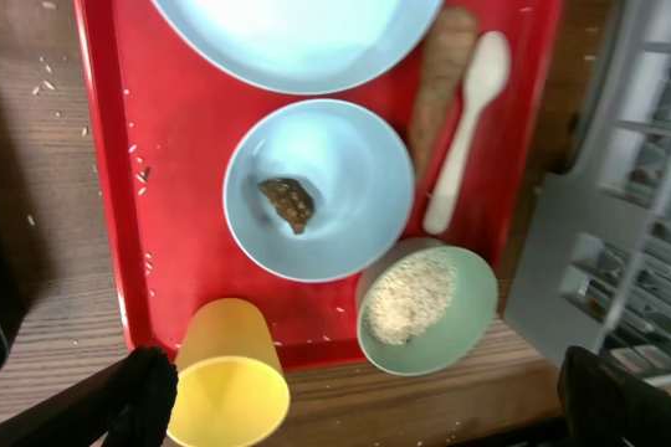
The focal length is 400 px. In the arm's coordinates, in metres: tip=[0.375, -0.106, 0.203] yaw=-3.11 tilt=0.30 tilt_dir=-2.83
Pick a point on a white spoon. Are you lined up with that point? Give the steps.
White spoon: at (488, 66)
Where the gripper would land: (281, 169)
Gap right in the picture ~ 0.153 m
Gap up in the picture ~ 0.068 m
Picture right, in the arm's axes = (cos(yaw), sin(yaw)) = (cos(-3.11), sin(-3.11)) = (-1.000, -0.032)
Picture up, in the arm's axes = (-sin(yaw), cos(yaw)) = (0.032, -1.000)
Move = gap right * picture right + gap up * picture up = 0.153 * (-1.000, -0.032) + 0.068 * (0.032, -1.000) = (-0.151, -0.073) m
New position = tip + move = (0.375, -0.106) + (-0.151, -0.073) = (0.224, -0.179) m
Distance to move = sqrt((-0.151)**2 + (-0.073)**2) = 0.168 m
Lined up (within 0.02 m)? 0.168 >= 0.02, so no
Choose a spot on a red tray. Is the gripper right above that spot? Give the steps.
Red tray: at (172, 106)
Where the gripper would land: (281, 169)
Gap right in the picture ~ -0.065 m
Gap up in the picture ~ 0.043 m
Picture right, in the arm's axes = (cos(yaw), sin(yaw)) = (cos(-3.11), sin(-3.11)) = (-1.000, -0.032)
Picture up, in the arm's axes = (-sin(yaw), cos(yaw)) = (0.032, -1.000)
Move = gap right * picture right + gap up * picture up = -0.065 * (-1.000, -0.032) + 0.043 * (0.032, -1.000) = (0.066, -0.041) m
New position = tip + move = (0.375, -0.106) + (0.066, -0.041) = (0.441, -0.147) m
Distance to move = sqrt(0.066**2 + (-0.041)**2) = 0.078 m
Lined up (within 0.02 m)? 0.078 >= 0.02, so no
